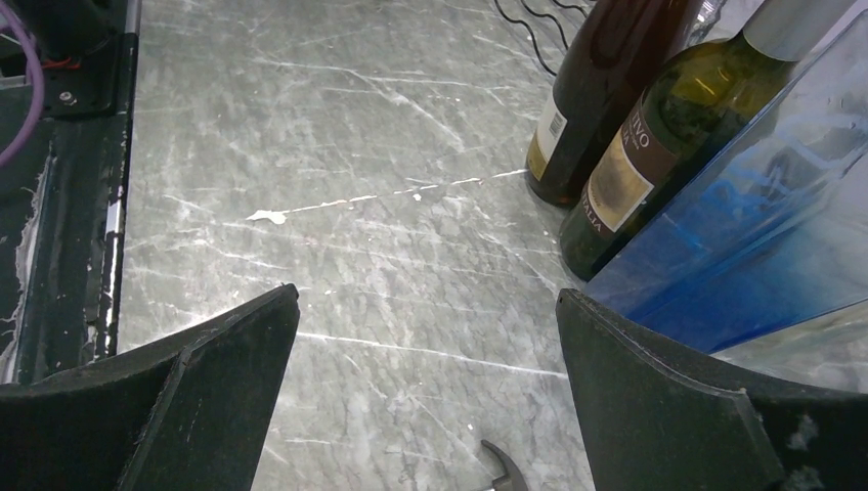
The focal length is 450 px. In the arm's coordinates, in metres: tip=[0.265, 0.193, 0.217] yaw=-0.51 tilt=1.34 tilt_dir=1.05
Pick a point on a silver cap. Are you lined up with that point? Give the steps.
Silver cap: at (787, 26)
Going straight down, the gripper lands at: (416, 393)
Error right in the image ≈ 0.150 m
Error up in the image ≈ 0.116 m
Image right, in the arm's axes = (cos(yaw), sin(yaw)) = (cos(-0.51), sin(-0.51)) = (0.873, -0.488)
Image up, in the arm's axes = (-sin(yaw), cos(yaw)) = (0.488, 0.873)
Move = error right * image right + error up * image up = 0.150 * (0.873, -0.488) + 0.116 * (0.488, 0.873) = (0.188, 0.028) m
New position = tip + move = (0.265, 0.193) + (0.188, 0.028) = (0.453, 0.221) m
Distance to move = sqrt(0.188^2 + 0.028^2) = 0.190 m
Lined up (within 0.02 m)? 0.190 >= 0.02, so no
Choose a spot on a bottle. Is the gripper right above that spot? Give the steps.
Bottle: at (719, 82)
Going straight down, the gripper lands at: (416, 393)
Error right in the image ≈ 0.146 m
Error up in the image ≈ 0.122 m
Image right, in the arm's axes = (cos(yaw), sin(yaw)) = (cos(-0.51), sin(-0.51)) = (0.873, -0.488)
Image up, in the arm's axes = (-sin(yaw), cos(yaw)) = (0.488, 0.873)
Move = error right * image right + error up * image up = 0.146 * (0.873, -0.488) + 0.122 * (0.488, 0.873) = (0.187, 0.035) m
New position = tip + move = (0.265, 0.193) + (0.187, 0.035) = (0.452, 0.228) m
Distance to move = sqrt(0.187^2 + 0.035^2) = 0.190 m
Lined up (within 0.02 m)? 0.190 >= 0.02, so no
